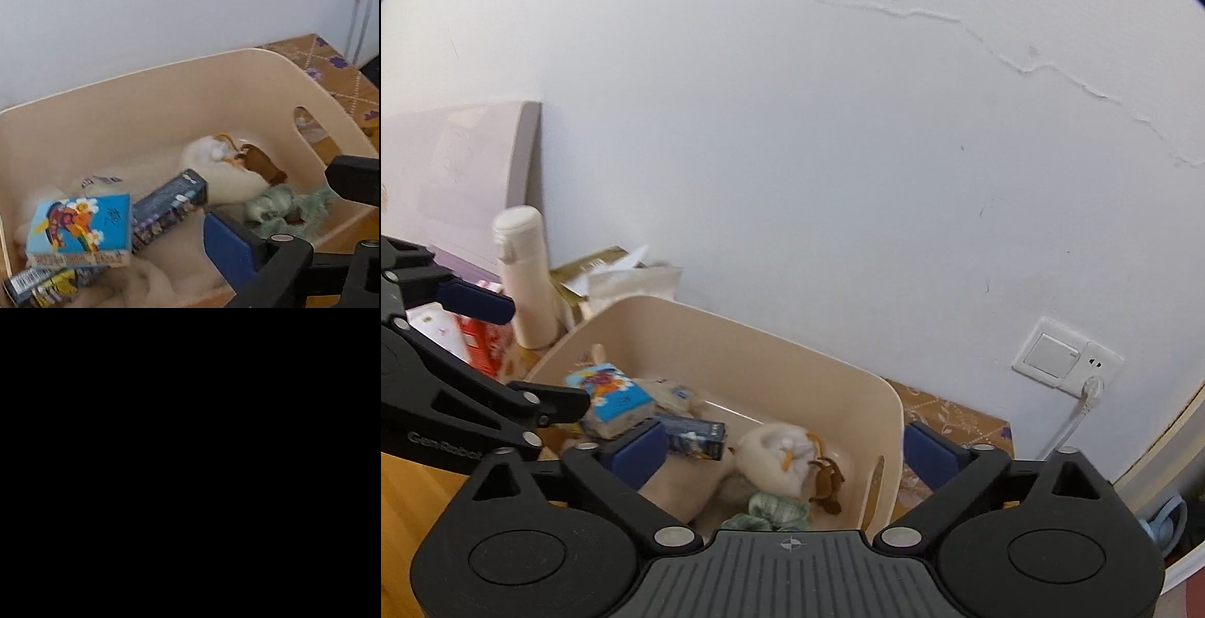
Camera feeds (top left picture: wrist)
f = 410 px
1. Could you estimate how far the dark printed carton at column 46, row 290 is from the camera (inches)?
Maybe 9.4 in.
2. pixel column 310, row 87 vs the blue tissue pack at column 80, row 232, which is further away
It's pixel column 310, row 87.
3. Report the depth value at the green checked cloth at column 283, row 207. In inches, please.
Its depth is about 12.9 in.
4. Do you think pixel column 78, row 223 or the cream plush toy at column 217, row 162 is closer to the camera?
I'd say pixel column 78, row 223.
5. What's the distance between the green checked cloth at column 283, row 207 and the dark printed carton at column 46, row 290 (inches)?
roughly 7.5 in
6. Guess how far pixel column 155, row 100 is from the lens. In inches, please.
About 14.5 in.
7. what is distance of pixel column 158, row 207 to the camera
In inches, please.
Around 11.2 in.
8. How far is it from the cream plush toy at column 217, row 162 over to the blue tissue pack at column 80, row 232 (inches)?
That's roughly 6.4 in.
